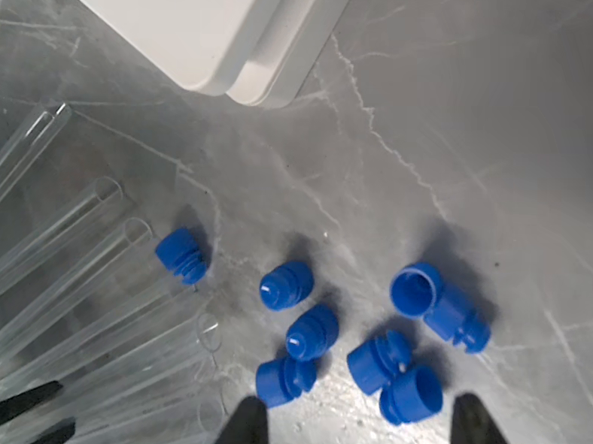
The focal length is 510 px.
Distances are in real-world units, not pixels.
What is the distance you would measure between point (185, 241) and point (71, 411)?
11.2 cm

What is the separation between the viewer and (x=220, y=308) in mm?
229

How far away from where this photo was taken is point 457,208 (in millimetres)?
175

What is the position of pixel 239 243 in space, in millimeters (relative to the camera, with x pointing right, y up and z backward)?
(-22, -7, -221)

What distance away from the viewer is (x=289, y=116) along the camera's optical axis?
0.668ft

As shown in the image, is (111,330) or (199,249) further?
(111,330)

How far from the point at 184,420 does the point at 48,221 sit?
11.8cm

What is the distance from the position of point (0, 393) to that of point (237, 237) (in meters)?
0.172

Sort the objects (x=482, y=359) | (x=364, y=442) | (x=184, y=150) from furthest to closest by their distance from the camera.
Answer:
(x=184, y=150), (x=364, y=442), (x=482, y=359)

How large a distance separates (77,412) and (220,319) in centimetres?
9.9

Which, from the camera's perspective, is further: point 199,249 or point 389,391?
point 199,249

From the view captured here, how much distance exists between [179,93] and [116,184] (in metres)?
0.054

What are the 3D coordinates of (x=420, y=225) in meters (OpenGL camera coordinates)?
(0.046, 0.000, -0.183)

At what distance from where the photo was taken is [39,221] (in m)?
0.280

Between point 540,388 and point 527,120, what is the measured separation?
0.082 m

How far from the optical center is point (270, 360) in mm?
209

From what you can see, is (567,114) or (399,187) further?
(399,187)

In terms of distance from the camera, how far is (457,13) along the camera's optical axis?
0.550ft

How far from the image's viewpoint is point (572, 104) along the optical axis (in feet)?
0.505

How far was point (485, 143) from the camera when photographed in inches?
6.63

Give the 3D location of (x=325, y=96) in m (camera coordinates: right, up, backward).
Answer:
(0.013, 0.047, -0.195)

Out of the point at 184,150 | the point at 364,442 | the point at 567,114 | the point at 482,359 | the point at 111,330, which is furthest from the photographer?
the point at 111,330

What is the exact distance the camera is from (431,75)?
0.175m
